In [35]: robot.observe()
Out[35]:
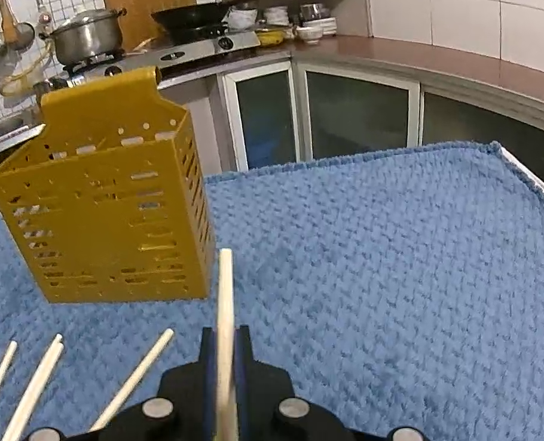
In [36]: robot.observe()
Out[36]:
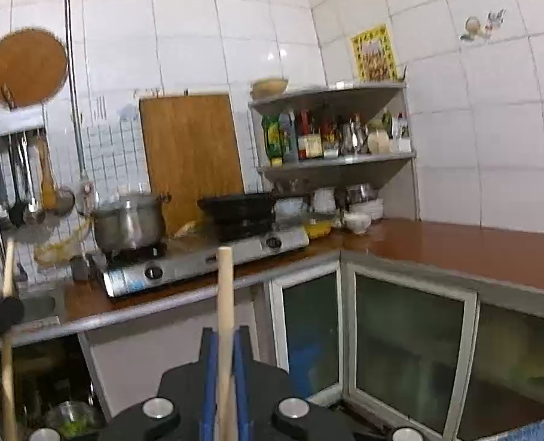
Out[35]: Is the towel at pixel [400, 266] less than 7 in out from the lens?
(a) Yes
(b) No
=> b
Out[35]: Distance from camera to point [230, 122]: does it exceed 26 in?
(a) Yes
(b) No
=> a
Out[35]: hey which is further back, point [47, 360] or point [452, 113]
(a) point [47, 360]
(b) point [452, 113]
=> b
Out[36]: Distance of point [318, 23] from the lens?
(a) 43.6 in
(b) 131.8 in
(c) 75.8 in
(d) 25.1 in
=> c
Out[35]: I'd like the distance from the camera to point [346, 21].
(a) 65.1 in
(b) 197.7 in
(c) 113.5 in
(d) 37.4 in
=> a
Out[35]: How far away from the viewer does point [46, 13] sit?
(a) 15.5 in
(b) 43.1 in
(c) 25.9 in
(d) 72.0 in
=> b
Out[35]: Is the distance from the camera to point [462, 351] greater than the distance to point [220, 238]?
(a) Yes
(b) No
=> b
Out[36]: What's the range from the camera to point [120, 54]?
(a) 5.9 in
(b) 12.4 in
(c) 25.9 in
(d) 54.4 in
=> d
